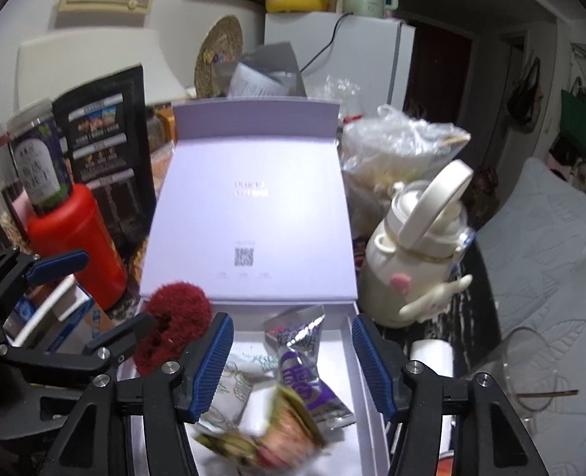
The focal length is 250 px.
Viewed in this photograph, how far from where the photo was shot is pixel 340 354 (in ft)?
0.81

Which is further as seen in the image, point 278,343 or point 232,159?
point 232,159

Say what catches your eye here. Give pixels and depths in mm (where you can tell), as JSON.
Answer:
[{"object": "crumpled gold-and-red snack packet", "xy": [269, 445], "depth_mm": 127}, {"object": "white printed sachet", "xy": [232, 384], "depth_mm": 178}, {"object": "red canister", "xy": [73, 241]}, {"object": "cream kettle-shaped bottle", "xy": [416, 266], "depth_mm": 206}, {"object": "black snack bag", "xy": [106, 135], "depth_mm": 235}, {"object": "clear glass mug", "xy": [538, 380]}]

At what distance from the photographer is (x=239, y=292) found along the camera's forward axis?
0.23 meters

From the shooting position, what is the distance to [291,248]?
0.838ft

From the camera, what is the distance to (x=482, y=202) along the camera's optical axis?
1.68 meters

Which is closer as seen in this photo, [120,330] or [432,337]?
[120,330]

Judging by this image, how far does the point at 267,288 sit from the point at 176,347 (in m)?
0.10

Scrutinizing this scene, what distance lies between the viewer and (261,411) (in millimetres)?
195

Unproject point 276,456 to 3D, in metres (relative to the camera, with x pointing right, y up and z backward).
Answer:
(-0.011, -0.147, -0.122)

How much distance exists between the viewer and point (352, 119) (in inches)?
22.70

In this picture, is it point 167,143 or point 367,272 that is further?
point 167,143

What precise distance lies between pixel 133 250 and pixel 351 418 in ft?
1.14

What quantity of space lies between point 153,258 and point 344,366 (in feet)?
0.77

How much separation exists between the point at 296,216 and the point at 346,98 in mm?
409

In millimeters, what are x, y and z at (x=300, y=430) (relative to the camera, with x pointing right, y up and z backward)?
(5, -135, -140)

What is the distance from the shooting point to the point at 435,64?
2.36m

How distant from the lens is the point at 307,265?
249mm
